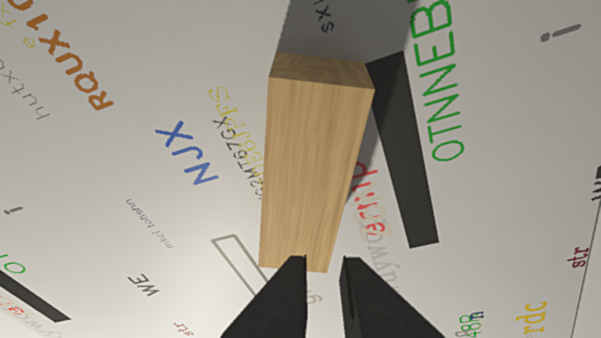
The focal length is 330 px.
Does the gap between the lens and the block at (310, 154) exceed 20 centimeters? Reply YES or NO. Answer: NO
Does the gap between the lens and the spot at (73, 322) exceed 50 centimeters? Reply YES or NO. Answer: NO
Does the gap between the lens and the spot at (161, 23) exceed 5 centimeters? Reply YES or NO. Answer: YES
